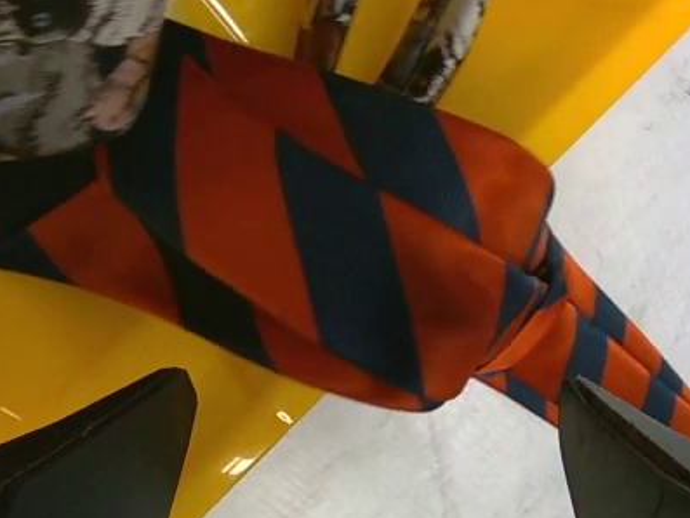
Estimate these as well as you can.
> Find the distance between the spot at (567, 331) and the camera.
24.9 cm
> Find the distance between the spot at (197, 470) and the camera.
14.2 cm
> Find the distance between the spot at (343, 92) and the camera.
14.6 cm
